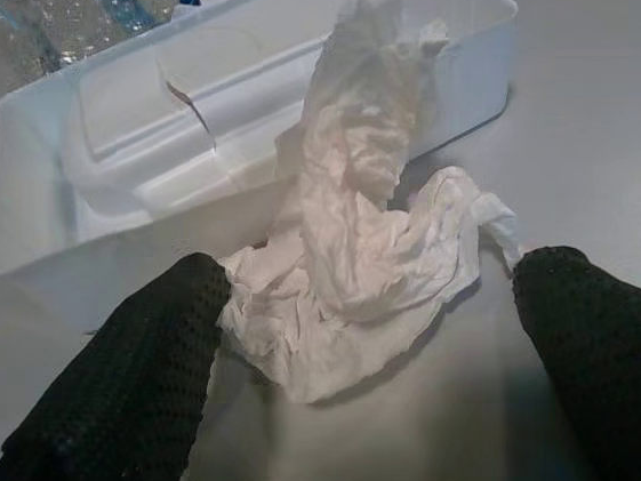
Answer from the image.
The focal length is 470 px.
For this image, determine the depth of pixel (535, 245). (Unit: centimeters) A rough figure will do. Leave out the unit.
10
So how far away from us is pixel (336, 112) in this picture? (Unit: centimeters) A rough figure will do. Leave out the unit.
9
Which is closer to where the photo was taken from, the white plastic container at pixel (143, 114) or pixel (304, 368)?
pixel (304, 368)
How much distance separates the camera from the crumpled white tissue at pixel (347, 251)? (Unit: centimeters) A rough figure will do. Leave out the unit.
8
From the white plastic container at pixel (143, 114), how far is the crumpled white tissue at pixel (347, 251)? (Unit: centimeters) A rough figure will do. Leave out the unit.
9
